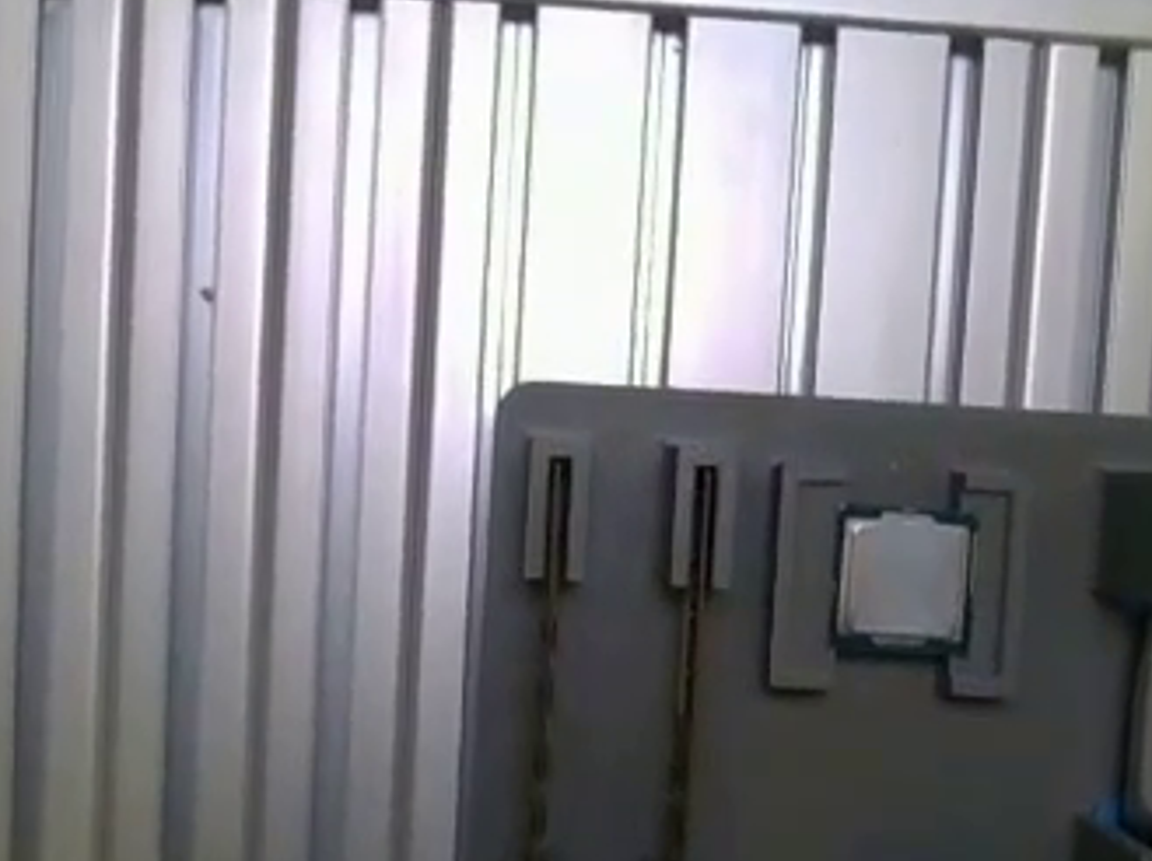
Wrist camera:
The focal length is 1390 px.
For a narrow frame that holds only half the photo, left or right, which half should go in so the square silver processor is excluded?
left
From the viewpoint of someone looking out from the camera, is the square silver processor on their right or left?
right
